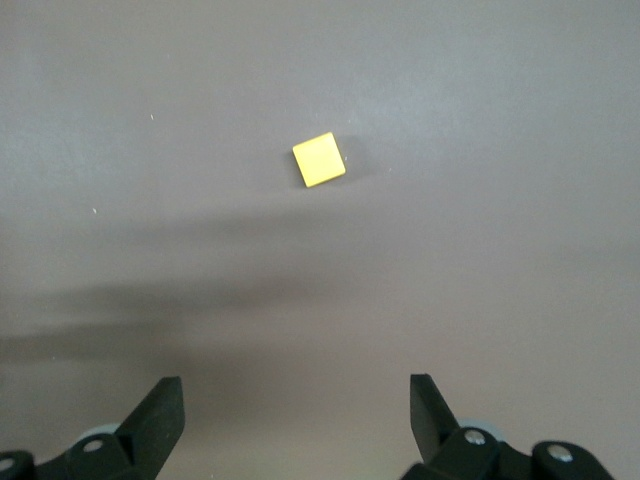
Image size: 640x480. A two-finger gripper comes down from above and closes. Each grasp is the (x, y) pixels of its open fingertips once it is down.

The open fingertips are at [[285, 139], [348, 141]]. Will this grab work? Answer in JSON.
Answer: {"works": true}

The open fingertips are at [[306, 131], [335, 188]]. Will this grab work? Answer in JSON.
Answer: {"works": true}

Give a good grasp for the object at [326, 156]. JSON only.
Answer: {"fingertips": [[294, 171], [346, 149]]}

